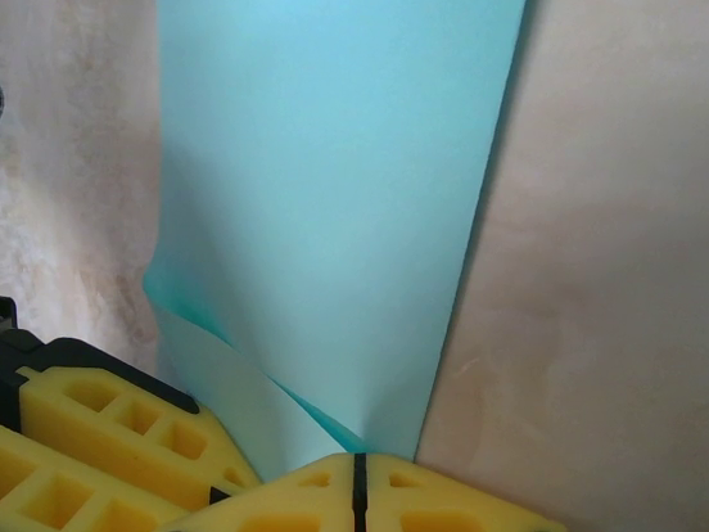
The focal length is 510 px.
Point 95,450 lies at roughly 106mm from the camera.
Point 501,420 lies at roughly 73mm from the camera.
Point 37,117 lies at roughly 201mm from the camera.
